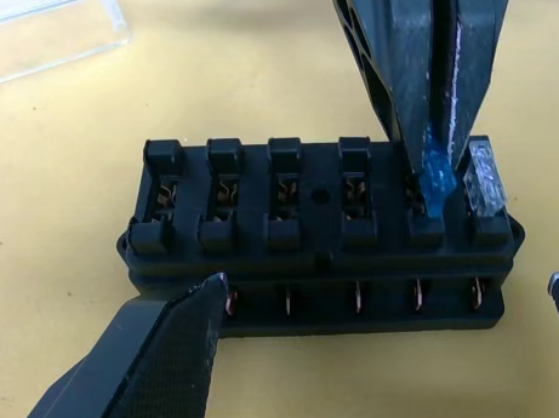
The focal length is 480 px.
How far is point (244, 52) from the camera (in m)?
0.18
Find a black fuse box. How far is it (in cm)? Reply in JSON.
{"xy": [326, 245], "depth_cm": 10.4}
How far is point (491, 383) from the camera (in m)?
0.11
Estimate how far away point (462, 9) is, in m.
0.09
